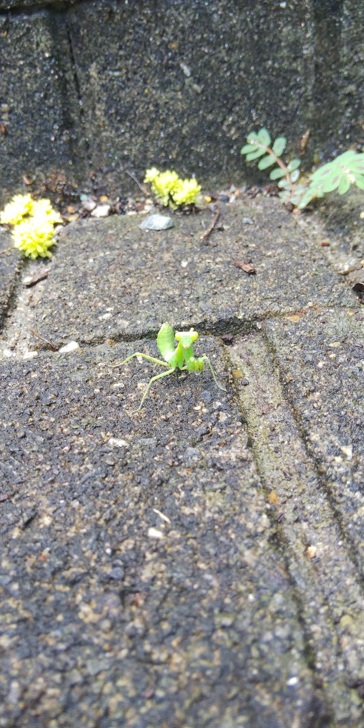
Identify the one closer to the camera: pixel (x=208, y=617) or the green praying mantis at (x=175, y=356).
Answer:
pixel (x=208, y=617)
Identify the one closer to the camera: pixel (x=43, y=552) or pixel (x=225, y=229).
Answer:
pixel (x=43, y=552)
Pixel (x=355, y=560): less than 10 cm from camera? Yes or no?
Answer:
yes
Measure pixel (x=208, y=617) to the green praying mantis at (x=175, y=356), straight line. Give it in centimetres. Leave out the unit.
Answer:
3.3
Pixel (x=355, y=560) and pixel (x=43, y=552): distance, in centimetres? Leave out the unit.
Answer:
3.3
